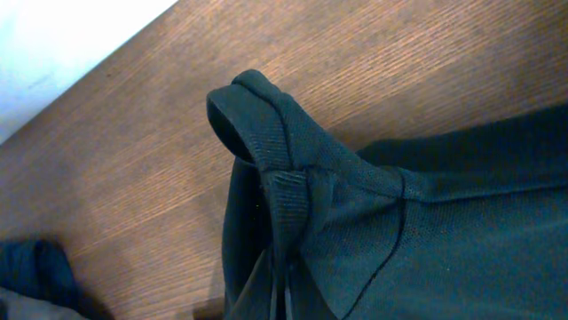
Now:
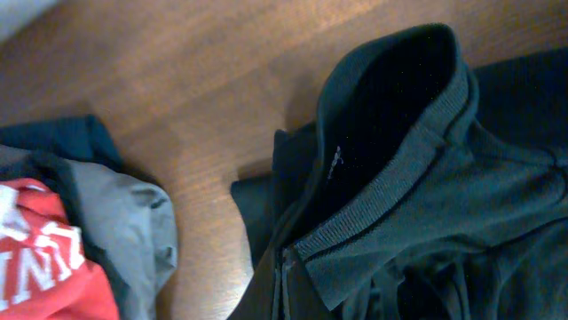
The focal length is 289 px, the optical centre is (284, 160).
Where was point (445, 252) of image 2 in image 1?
out of view
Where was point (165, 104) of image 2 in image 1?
[117, 227]
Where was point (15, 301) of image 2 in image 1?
out of view
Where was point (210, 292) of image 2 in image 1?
out of view
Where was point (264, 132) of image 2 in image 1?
[213, 264]
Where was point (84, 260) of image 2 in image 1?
out of view
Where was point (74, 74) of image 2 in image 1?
[37, 192]
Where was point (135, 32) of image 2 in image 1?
[91, 153]
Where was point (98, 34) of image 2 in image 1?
[59, 154]
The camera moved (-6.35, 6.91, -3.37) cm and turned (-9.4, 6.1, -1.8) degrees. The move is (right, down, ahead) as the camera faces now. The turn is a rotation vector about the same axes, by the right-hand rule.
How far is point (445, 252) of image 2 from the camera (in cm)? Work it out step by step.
In image 1: out of view, so can't triangulate
Depth ≈ 23.0 cm
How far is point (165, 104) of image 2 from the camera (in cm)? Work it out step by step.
In image 1: (117, 227)
Lens distortion: small
Without the rotation = (117, 227) rotated by (9.4, -6.1, 1.8) degrees = (76, 175)
Parallax in x = 76 - 165 = -89 px
Pixels from centre = 76 - 284 = -208 px
Depth = (focal length * move right - pixels from centre * move ahead) / parallax = (289 * (-6.35) - (-208) * (-3.37)) / (-89) = (-1835.15 - 700.96) / (-89) = -2536.11 / (-89) = 28.5 cm
